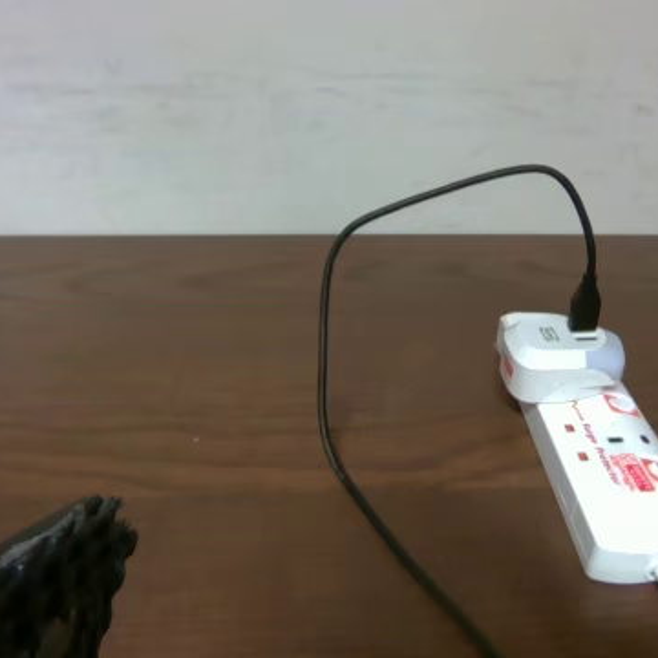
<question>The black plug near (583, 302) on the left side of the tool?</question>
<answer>No.</answer>
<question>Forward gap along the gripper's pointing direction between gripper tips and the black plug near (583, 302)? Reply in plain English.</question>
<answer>Measured along the approach axis, the fingertips are short of the black plug near (583, 302) by 24.9 centimetres.</answer>
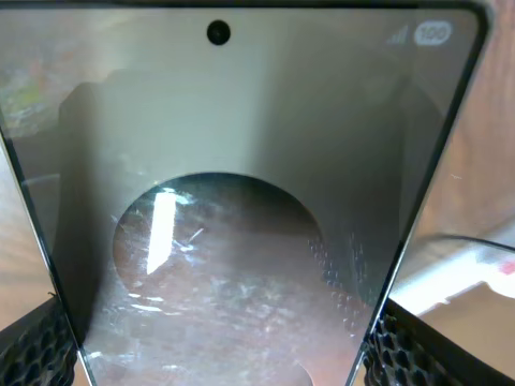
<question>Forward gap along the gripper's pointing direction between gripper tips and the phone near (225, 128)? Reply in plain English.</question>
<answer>Measured along the approach axis, the fingertips are short of the phone near (225, 128) by 0.5 centimetres.</answer>
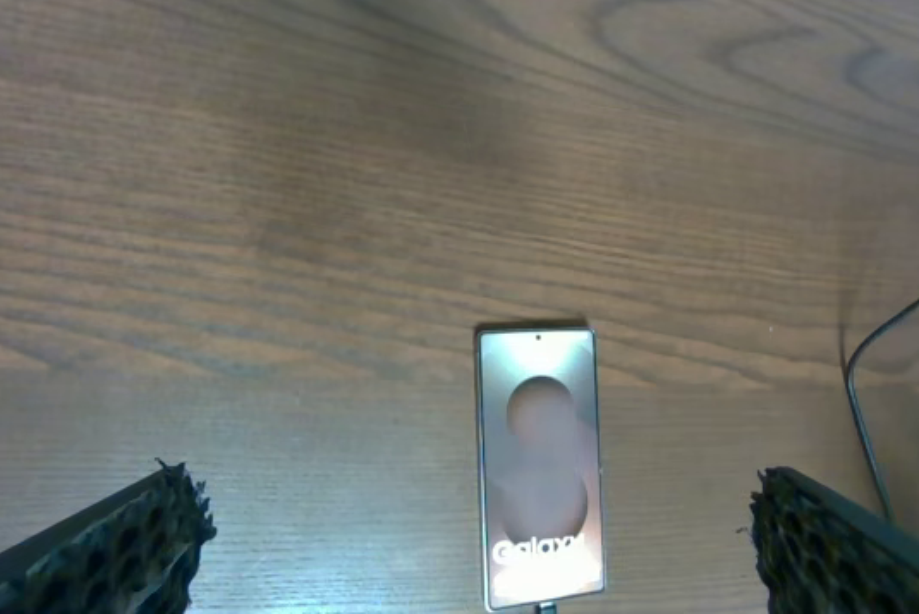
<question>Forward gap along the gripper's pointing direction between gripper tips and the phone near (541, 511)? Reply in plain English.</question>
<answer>Measured along the approach axis, the fingertips are short of the phone near (541, 511) by 17.3 centimetres.</answer>
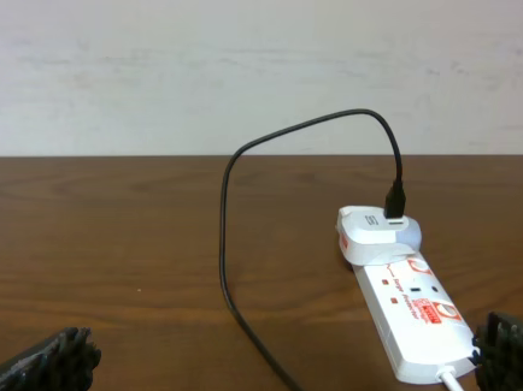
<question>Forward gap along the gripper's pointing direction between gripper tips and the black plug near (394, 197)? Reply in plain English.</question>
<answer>Measured along the approach axis, the fingertips are short of the black plug near (394, 197) by 24.9 centimetres.</answer>
